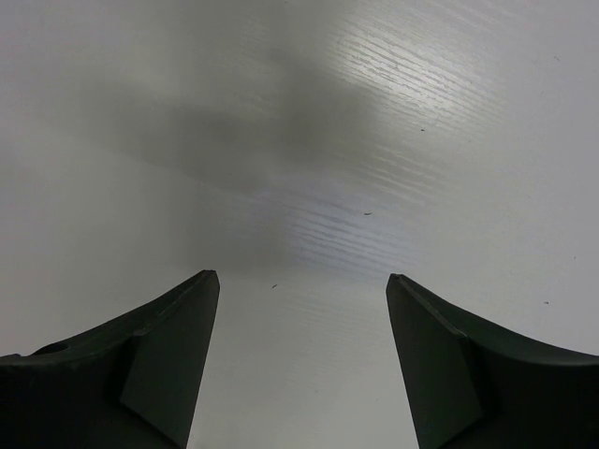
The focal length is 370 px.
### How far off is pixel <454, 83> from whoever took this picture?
From where the picture was taken, pixel <454, 83> is about 160 millimetres away.

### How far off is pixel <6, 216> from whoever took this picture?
From where the picture was taken, pixel <6, 216> is about 190 millimetres away.

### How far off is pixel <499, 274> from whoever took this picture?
From where the picture was taken, pixel <499, 274> is about 205 millimetres away.

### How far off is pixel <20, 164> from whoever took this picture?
From where the picture was taken, pixel <20, 164> is about 177 millimetres away.

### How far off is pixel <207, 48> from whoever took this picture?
From where the picture was taken, pixel <207, 48> is about 153 millimetres away.

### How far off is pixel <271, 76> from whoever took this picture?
From where the picture was taken, pixel <271, 76> is about 159 millimetres away.

